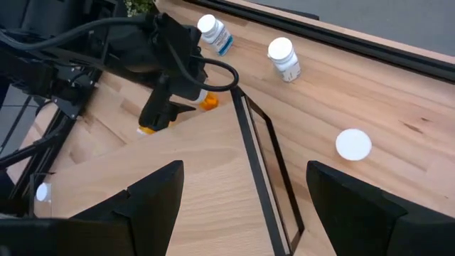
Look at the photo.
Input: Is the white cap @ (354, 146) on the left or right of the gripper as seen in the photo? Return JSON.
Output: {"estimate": "right"}
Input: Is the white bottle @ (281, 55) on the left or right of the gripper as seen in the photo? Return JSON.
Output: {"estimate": "right"}
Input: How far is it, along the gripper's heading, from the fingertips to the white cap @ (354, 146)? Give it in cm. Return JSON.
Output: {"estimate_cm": 19.6}
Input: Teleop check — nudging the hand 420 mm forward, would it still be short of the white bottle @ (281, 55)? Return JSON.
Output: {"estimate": false}
